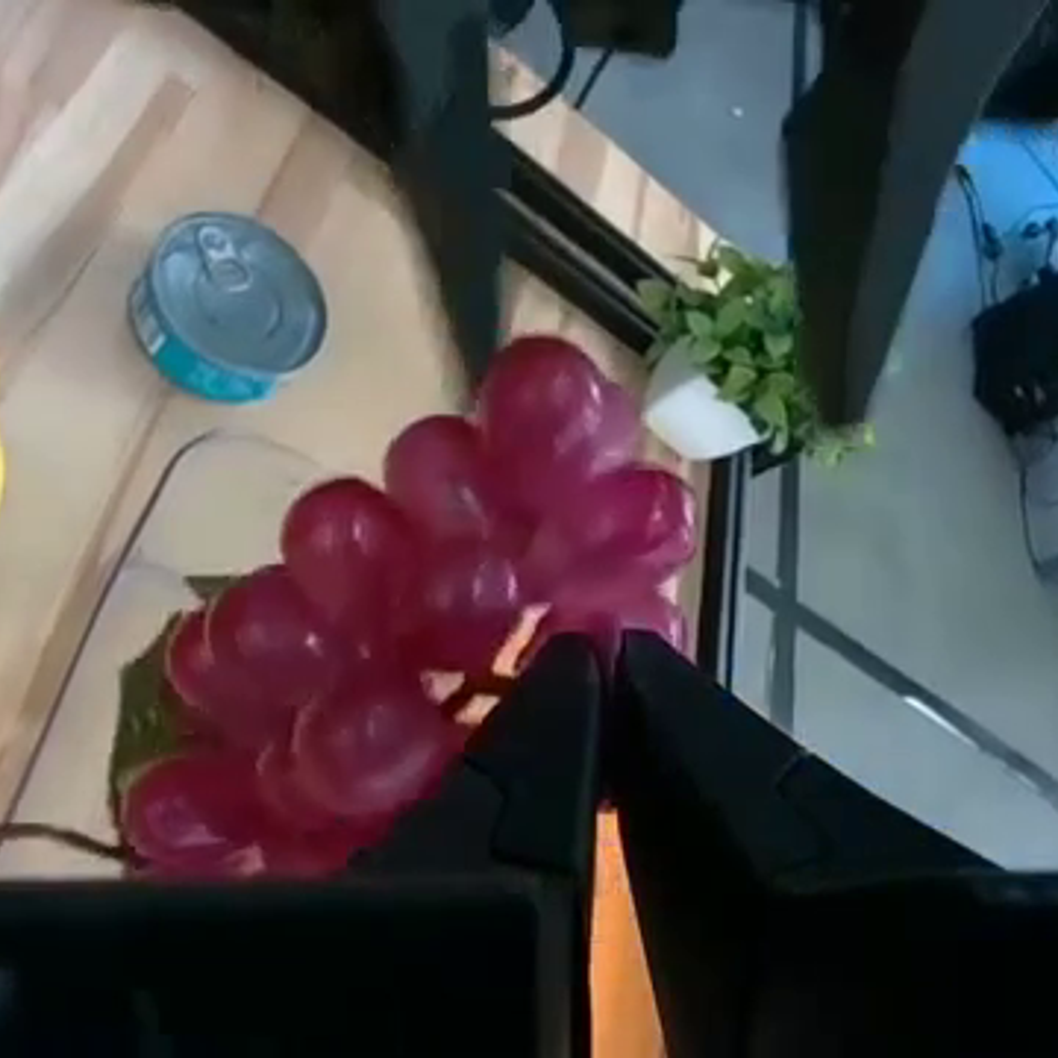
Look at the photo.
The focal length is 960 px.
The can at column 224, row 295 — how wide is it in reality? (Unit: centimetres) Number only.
7.8
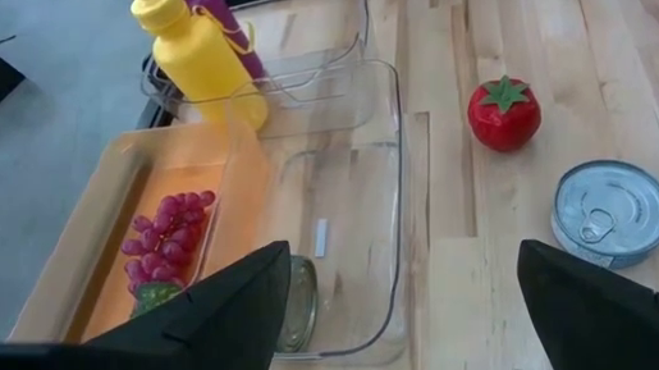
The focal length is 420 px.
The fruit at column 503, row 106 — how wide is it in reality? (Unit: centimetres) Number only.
6.1
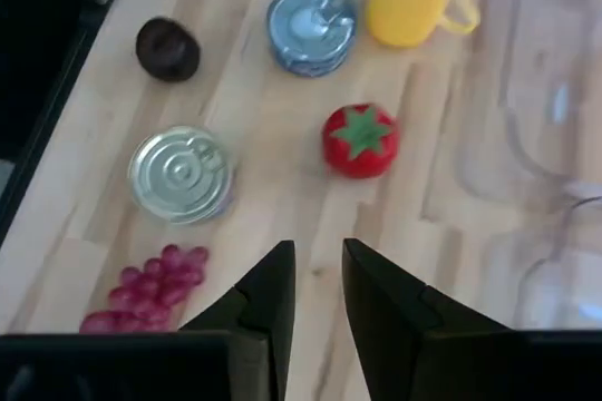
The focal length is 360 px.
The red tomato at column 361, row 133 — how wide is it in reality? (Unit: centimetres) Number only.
6.2
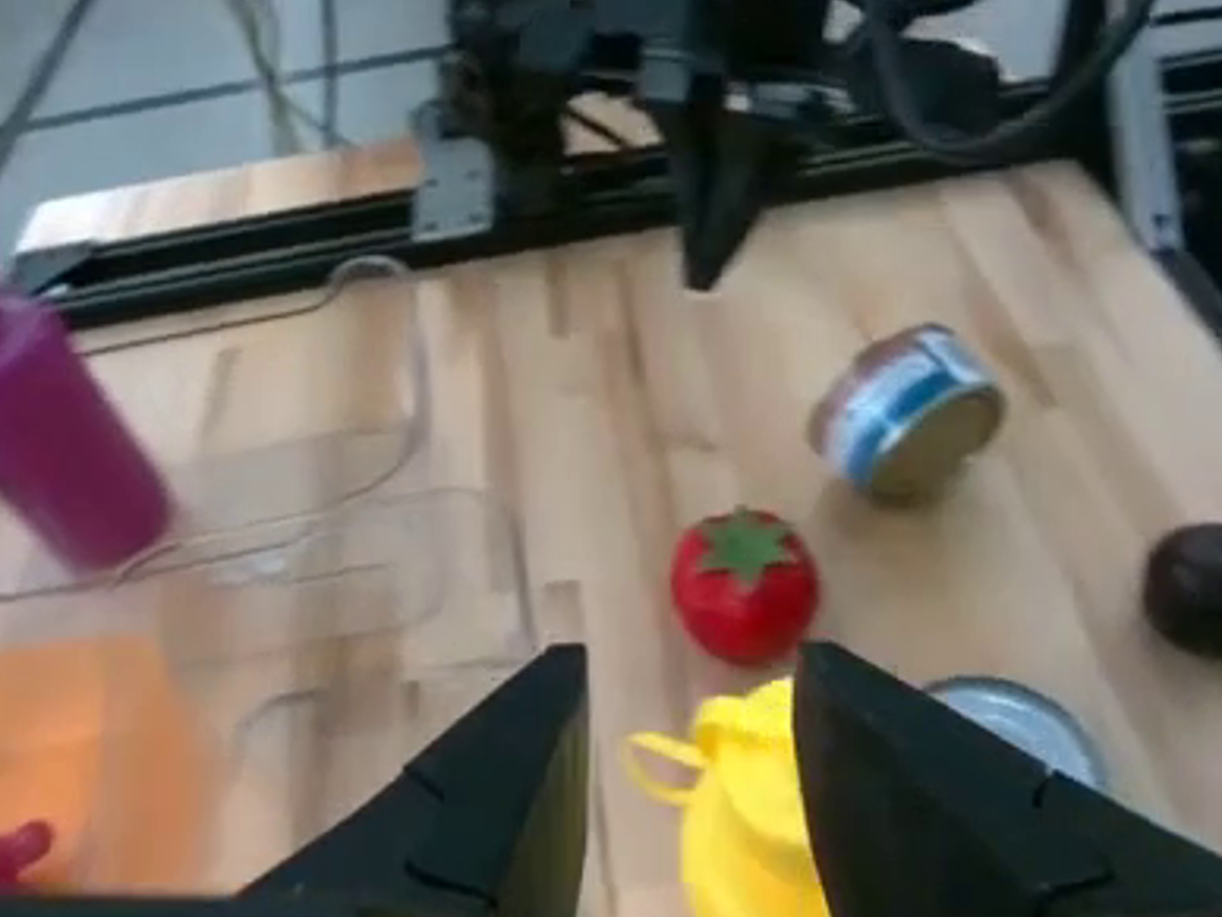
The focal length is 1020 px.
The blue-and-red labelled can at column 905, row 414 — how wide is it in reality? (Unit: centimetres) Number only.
7.9
